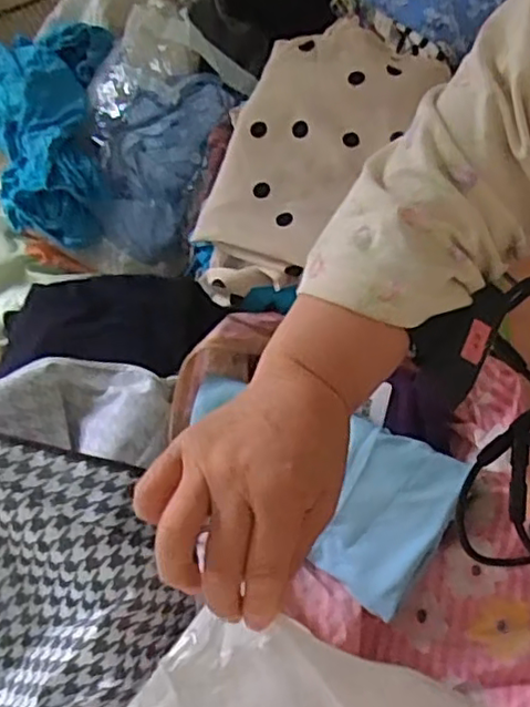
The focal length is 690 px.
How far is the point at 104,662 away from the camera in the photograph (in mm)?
587

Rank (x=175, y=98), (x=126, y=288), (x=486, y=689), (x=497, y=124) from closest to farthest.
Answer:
1. (x=497, y=124)
2. (x=486, y=689)
3. (x=126, y=288)
4. (x=175, y=98)

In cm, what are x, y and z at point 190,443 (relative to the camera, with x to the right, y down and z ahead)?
(-3.1, 4.3, 33.0)

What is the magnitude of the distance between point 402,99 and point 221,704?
1.866 feet

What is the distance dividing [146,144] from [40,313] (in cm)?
23.8

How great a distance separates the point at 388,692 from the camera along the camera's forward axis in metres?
0.338

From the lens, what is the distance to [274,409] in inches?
13.23

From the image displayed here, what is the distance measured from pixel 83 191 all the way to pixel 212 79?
20.6 cm

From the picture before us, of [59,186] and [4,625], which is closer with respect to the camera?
[4,625]

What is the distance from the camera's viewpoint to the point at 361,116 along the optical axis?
2.261 feet

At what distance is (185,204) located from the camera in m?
0.866

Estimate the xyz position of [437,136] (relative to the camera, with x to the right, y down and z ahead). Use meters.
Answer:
(0.089, -0.109, 0.345)

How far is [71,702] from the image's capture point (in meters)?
0.581

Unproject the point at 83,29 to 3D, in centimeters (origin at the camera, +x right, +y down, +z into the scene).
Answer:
(-19.5, -36.6, 87.3)

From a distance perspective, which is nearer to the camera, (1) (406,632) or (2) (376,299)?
(2) (376,299)

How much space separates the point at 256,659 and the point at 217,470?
0.106 metres

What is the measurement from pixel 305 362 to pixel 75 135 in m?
0.599

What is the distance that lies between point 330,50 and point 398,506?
0.457 meters

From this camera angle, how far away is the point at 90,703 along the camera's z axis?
580 millimetres

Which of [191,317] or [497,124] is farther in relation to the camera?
[191,317]

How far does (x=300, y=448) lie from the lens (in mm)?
318

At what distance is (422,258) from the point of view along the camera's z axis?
0.337 meters

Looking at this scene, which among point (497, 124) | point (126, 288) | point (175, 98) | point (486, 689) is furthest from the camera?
point (175, 98)
